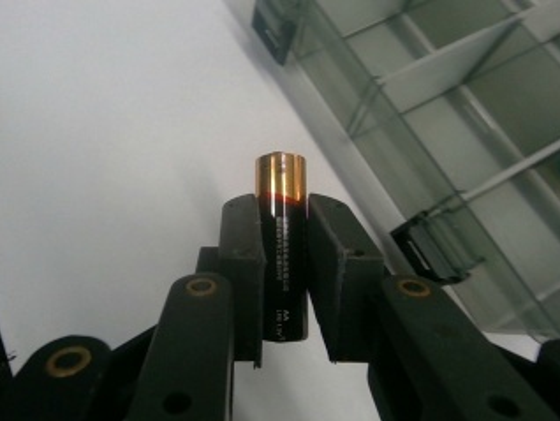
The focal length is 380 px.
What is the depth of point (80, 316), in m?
0.154
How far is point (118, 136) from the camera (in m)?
0.177
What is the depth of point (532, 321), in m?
0.112
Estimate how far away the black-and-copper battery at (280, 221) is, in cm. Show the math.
Real span ≈ 4.4 cm
Edge pixels: (280, 152), (282, 340)
Apparent span = √((282 − 280)² + (340 − 152)²) = 188 px
Distance = focal length × real span ÷ apparent span = 380 × 4.4 ÷ 188 = 8.9 cm
